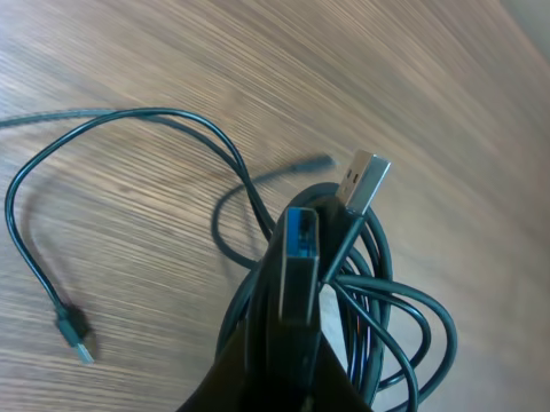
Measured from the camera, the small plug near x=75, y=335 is 19.3cm away.
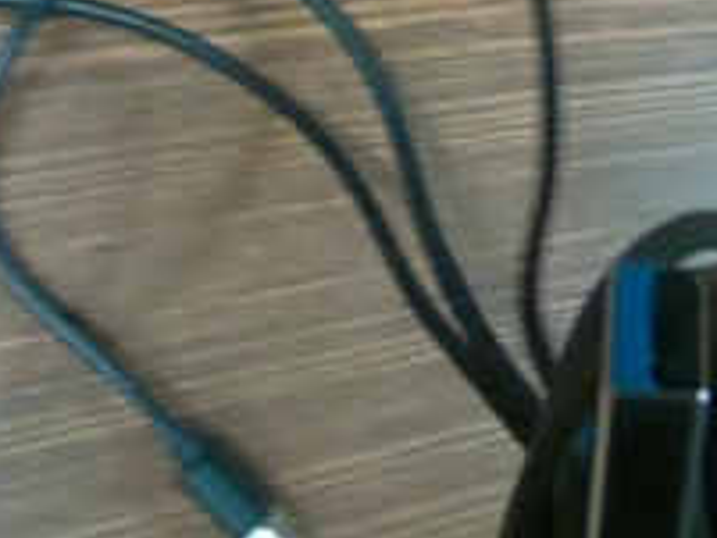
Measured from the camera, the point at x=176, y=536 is 21.4cm away.
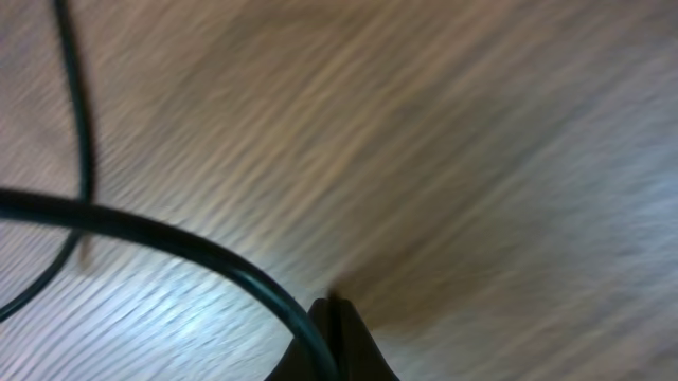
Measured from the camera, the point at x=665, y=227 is 8.1cm away.
